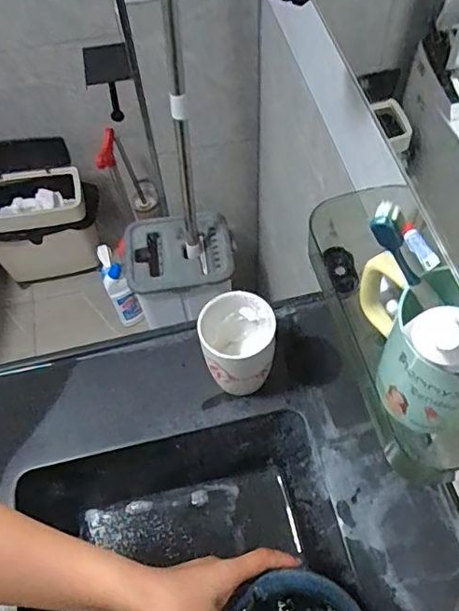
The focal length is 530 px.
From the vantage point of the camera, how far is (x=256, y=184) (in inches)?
50.98

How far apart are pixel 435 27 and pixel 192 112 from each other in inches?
36.79

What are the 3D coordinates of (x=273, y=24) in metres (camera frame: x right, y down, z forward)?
(0.082, -0.514, 1.002)

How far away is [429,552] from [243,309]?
29.4 centimetres

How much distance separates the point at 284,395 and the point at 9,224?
119.0 centimetres

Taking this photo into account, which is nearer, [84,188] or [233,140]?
[233,140]

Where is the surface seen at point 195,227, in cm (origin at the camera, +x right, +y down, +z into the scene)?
(-7.8, -17.7, 122.1)

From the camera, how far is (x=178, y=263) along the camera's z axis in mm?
1189

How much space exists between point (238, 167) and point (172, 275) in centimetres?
29.8

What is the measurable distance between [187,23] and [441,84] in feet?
3.47

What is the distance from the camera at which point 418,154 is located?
179.3 centimetres

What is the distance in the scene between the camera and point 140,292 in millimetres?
1116

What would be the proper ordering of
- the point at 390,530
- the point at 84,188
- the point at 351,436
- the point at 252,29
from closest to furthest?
the point at 390,530
the point at 351,436
the point at 252,29
the point at 84,188

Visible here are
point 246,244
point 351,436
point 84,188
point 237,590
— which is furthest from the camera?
point 84,188

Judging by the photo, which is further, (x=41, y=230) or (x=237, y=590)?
(x=41, y=230)

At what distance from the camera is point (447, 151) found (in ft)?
5.74

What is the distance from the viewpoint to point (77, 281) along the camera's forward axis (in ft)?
5.85

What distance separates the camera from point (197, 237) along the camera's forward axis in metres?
1.23

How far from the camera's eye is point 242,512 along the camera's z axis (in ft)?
2.08

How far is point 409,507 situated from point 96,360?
37.7 cm

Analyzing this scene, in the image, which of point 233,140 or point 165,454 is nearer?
point 165,454

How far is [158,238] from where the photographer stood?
48.27 inches

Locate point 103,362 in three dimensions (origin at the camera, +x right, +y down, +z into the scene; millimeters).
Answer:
(-148, 68, 617)
